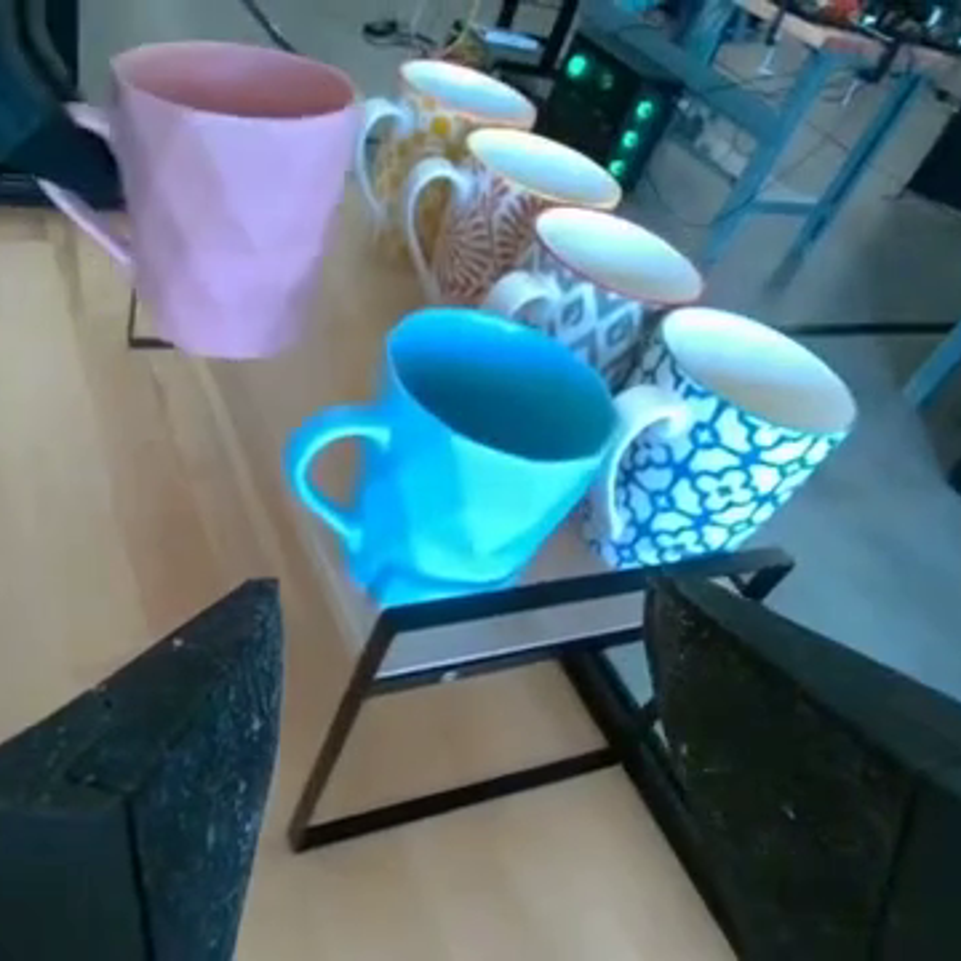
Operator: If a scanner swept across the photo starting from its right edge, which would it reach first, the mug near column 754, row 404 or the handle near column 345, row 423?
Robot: The mug.
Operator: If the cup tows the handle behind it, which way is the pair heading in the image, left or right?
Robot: Right.
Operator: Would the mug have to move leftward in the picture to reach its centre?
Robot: Yes.
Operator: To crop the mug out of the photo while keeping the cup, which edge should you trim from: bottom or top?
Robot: Bottom.
